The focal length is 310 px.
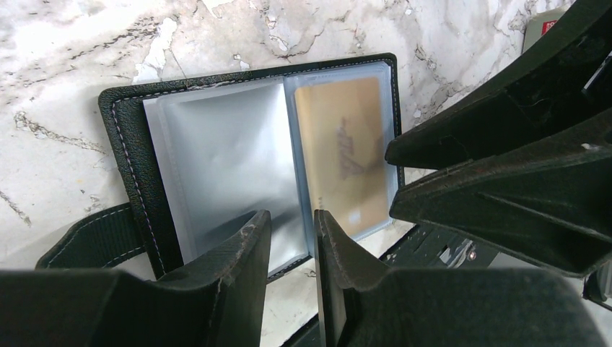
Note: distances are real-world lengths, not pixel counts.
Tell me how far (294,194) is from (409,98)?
115 millimetres

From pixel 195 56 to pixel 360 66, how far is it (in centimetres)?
8.7

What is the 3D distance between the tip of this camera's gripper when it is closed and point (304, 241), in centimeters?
2.5

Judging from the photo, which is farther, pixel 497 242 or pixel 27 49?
pixel 497 242

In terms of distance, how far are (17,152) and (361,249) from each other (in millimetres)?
111

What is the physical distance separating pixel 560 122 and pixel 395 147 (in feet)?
0.248

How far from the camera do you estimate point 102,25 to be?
0.342ft

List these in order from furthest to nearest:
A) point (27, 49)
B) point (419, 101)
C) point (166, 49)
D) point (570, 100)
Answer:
1. point (419, 101)
2. point (570, 100)
3. point (166, 49)
4. point (27, 49)

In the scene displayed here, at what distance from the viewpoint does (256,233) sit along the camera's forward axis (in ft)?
0.357

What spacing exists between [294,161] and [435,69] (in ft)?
0.475

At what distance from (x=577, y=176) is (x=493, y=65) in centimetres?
21.6

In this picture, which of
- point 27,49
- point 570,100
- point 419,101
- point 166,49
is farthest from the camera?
point 419,101

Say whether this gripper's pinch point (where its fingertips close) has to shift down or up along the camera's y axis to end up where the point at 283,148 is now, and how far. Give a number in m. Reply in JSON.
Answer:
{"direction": "up", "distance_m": 0.032}

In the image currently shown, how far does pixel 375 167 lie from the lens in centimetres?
18.4

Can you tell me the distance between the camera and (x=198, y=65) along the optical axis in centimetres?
12.6

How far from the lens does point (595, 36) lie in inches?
4.78

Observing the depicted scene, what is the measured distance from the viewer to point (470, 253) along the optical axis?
0.310 m

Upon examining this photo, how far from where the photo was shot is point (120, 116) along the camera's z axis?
0.346 ft

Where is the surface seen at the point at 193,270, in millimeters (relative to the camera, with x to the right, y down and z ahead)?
(-28, 23, 76)

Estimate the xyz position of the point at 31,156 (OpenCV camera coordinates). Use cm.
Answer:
(-8.8, -0.7, 9.8)

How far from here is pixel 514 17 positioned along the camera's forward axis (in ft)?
0.975

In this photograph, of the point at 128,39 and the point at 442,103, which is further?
the point at 442,103

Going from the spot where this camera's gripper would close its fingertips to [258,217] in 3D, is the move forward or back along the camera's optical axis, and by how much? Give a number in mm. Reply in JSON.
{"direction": "back", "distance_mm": 19}

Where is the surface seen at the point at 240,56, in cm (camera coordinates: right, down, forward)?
(-3.0, -5.3, 13.6)

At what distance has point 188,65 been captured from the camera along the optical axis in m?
0.123

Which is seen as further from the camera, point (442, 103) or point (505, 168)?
point (442, 103)

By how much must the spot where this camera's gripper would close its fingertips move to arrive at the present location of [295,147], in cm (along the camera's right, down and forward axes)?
(0.1, -3.3, 0.3)
